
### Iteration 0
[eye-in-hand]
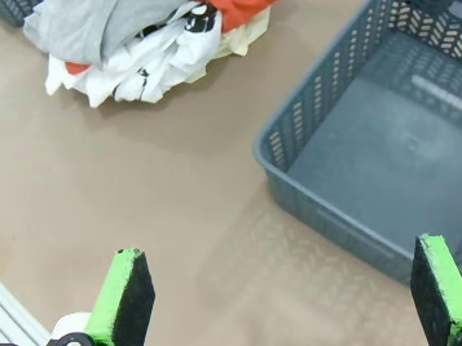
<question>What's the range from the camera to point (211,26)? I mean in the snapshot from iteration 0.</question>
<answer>490mm</answer>

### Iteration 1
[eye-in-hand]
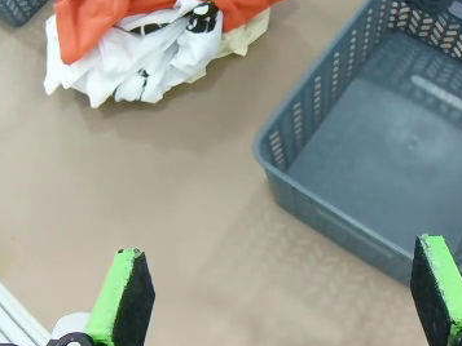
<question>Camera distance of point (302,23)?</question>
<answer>583mm</answer>

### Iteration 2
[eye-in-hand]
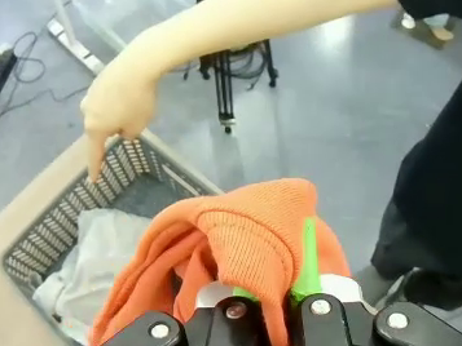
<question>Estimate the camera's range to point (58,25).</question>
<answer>2212mm</answer>
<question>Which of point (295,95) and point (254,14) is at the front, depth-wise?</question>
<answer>point (254,14)</answer>
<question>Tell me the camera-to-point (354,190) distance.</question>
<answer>1731mm</answer>

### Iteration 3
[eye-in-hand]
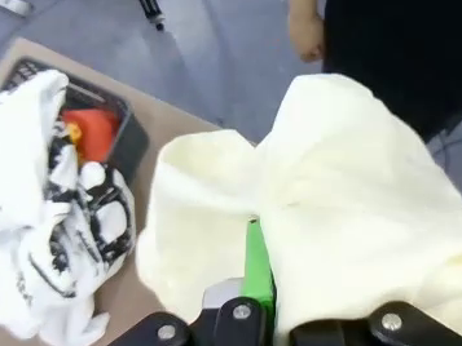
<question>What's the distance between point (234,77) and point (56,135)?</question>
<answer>1177mm</answer>
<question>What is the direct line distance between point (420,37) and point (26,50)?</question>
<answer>673mm</answer>

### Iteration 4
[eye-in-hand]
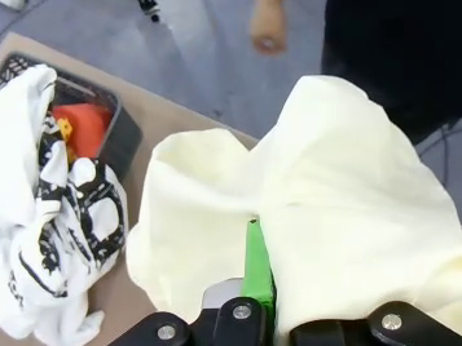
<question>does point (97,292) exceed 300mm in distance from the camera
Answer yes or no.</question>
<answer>yes</answer>
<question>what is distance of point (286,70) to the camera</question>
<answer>1619mm</answer>
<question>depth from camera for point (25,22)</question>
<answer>1822mm</answer>
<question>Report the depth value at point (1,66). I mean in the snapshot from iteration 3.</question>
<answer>800mm</answer>
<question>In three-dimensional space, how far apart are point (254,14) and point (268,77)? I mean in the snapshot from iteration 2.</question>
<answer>1524mm</answer>
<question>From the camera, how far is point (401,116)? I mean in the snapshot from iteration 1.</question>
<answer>513mm</answer>
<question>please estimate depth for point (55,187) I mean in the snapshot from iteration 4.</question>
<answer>512mm</answer>
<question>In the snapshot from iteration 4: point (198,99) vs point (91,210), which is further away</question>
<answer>point (198,99)</answer>
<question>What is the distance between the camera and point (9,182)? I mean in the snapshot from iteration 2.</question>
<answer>1832mm</answer>
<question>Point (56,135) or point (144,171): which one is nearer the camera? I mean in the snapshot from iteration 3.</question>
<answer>point (56,135)</answer>
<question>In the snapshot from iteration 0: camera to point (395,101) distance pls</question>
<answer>521mm</answer>
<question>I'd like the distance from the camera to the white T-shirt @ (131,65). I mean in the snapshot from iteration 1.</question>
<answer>490mm</answer>
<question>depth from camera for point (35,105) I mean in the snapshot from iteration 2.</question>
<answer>2012mm</answer>
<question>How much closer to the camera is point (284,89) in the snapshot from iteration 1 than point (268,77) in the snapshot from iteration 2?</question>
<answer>1456mm</answer>
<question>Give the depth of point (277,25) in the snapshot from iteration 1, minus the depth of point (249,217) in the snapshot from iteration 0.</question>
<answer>89mm</answer>
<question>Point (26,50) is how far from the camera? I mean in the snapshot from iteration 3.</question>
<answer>797mm</answer>
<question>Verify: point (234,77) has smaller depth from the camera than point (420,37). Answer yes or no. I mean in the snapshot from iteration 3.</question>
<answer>no</answer>
